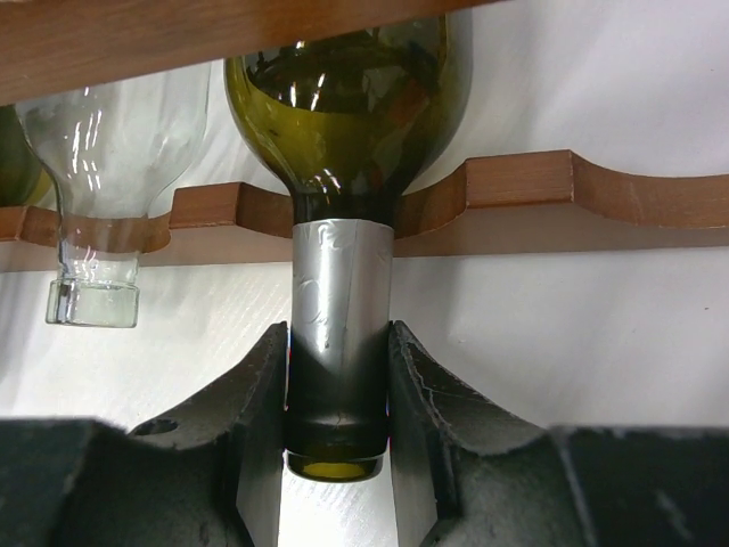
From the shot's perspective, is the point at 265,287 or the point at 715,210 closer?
the point at 715,210

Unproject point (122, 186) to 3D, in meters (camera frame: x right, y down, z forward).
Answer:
(-0.087, -0.031, 0.173)

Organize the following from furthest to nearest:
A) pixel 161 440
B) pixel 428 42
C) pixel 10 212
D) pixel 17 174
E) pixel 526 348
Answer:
pixel 17 174, pixel 10 212, pixel 526 348, pixel 428 42, pixel 161 440

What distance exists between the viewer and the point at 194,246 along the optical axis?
0.572ft

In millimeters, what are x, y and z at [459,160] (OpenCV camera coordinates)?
(34, -40, 177)

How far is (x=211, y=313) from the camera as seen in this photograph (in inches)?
7.65

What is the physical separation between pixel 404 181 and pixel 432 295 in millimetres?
48

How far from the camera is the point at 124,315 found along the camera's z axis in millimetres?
171

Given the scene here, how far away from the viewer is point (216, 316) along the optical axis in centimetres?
19.3

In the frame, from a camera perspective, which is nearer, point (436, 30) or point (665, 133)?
point (436, 30)

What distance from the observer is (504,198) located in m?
0.128

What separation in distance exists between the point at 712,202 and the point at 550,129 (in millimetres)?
56

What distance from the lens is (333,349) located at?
123mm

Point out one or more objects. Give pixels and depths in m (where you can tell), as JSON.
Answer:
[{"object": "wine rack", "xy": [594, 187], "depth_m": 0.129}, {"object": "wine bottle", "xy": [346, 101], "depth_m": 0.123}, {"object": "clear glass bottle", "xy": [107, 172]}]

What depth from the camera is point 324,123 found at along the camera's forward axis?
4.90 inches

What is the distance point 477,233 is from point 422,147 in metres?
0.031

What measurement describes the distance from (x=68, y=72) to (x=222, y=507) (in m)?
0.067

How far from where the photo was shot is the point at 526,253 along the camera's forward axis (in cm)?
16.3
